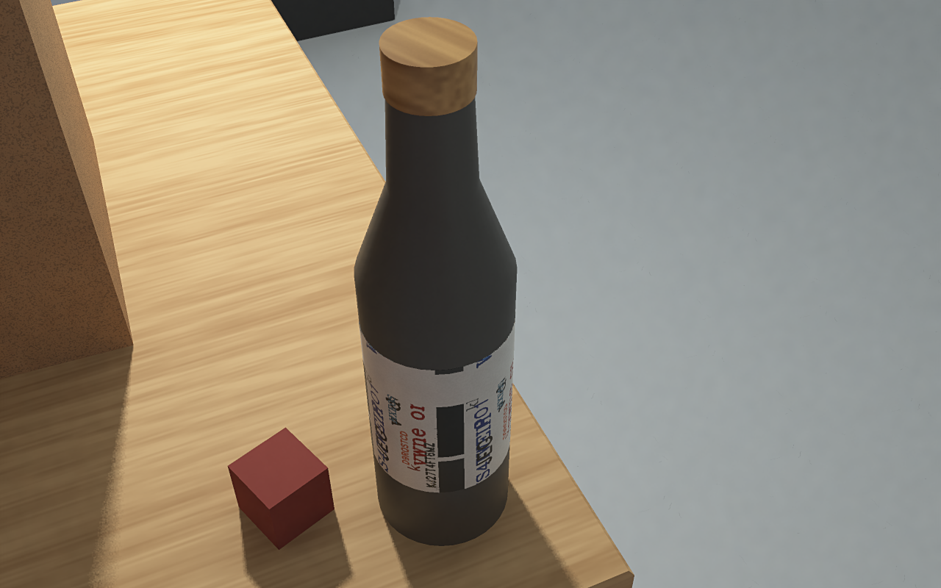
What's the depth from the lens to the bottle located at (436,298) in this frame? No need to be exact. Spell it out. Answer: thirty-five centimetres
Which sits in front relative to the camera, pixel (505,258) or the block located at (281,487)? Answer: pixel (505,258)
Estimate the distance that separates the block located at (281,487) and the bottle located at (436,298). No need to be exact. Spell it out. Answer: fourteen centimetres
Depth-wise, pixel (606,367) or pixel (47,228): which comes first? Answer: pixel (47,228)
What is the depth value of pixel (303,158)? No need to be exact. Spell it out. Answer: sixty-six centimetres
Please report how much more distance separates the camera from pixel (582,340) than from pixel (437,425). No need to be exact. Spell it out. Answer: one hundred two centimetres
